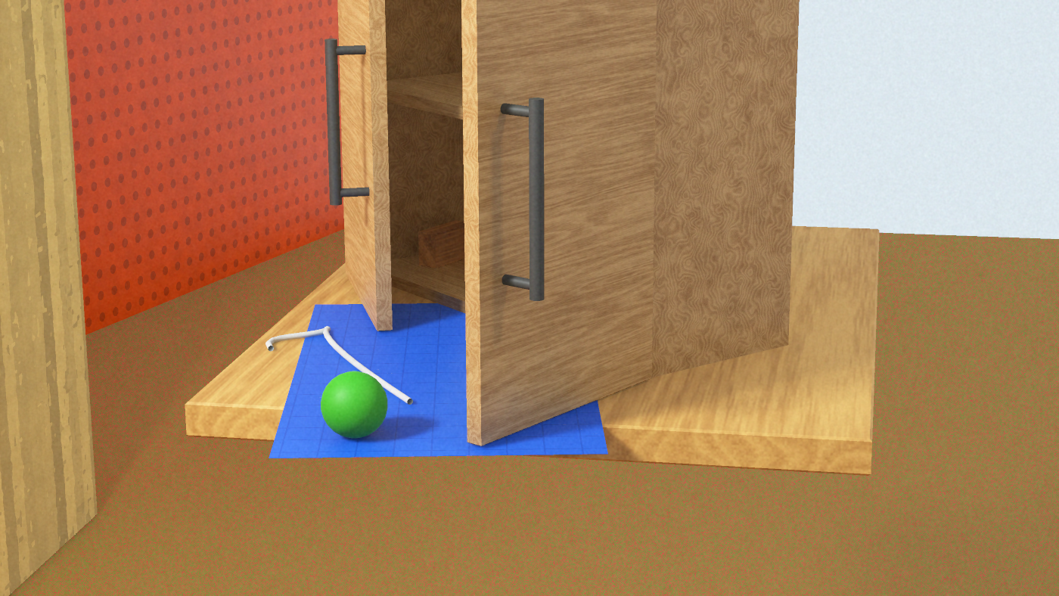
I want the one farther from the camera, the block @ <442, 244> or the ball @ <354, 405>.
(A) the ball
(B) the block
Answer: B
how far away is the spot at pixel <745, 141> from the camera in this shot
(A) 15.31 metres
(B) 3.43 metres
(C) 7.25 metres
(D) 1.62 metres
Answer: D
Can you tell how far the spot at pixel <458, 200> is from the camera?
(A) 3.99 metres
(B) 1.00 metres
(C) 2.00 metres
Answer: C
